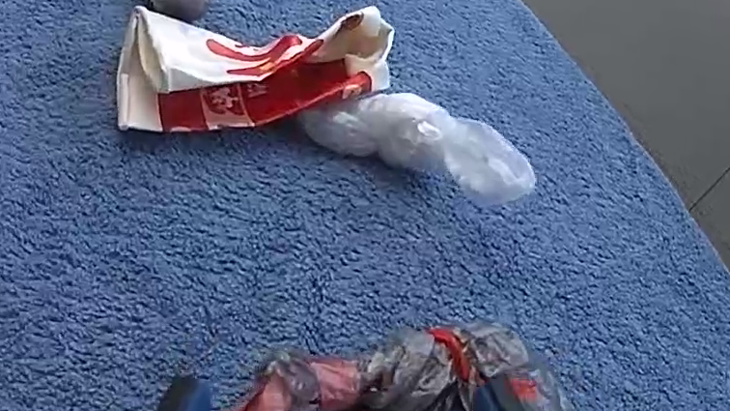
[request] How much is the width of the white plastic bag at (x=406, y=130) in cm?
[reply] around 3.2 centimeters
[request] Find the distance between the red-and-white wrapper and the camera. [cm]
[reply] around 22.3 centimeters
